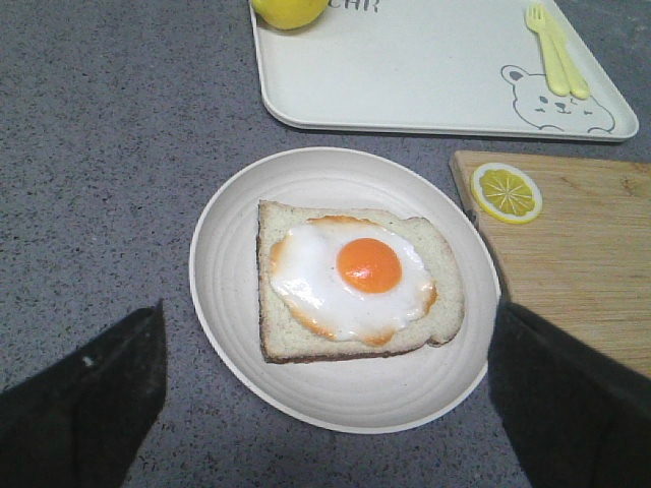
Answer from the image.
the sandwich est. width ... 0.133 m
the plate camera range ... 0.324 m
